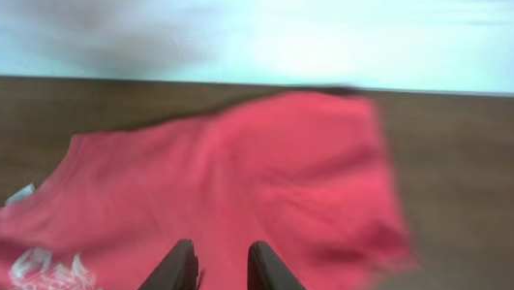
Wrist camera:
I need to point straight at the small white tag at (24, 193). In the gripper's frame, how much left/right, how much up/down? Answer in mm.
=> left by 226 millimetres, down by 132 millimetres
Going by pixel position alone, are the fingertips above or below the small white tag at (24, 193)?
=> below
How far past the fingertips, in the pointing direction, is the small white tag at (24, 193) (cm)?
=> 22.6 centimetres
